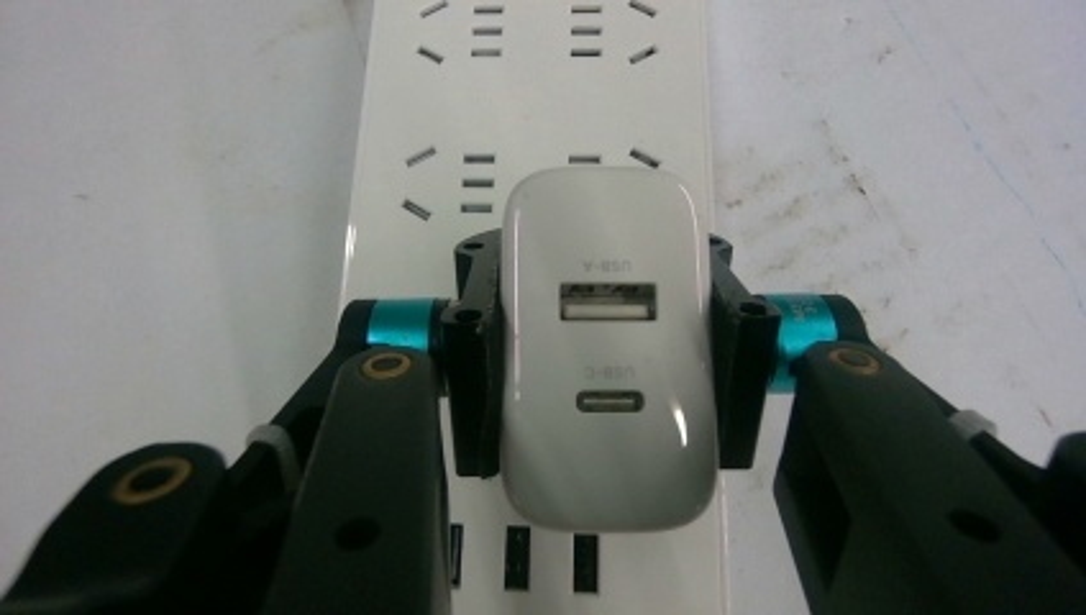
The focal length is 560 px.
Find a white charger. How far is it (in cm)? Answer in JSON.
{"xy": [608, 413], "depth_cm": 9.0}
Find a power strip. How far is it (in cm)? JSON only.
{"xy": [521, 85], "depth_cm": 13.8}
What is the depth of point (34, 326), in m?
0.160
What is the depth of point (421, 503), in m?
0.054
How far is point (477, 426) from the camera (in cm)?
8.9
